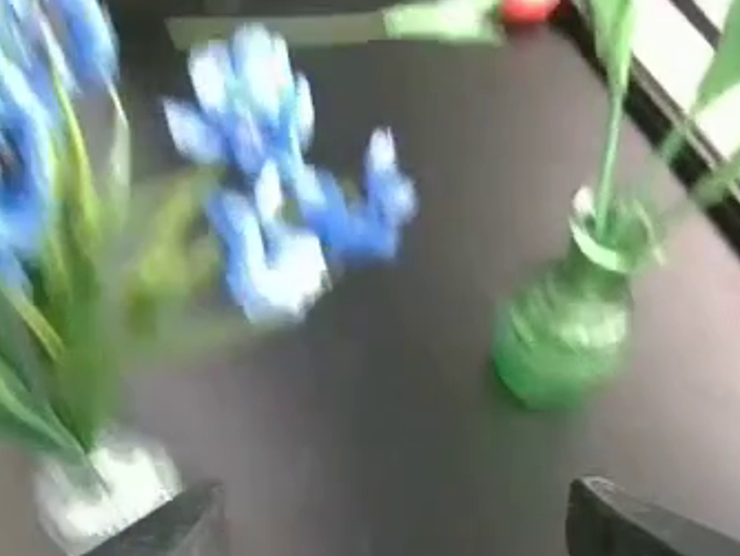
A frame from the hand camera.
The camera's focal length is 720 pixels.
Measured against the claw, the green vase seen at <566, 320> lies right.
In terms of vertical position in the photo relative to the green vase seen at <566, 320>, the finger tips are further down.
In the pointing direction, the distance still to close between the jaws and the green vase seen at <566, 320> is 268 millimeters.
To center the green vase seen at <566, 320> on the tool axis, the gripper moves 104 millimeters right and 43 millimeters down.
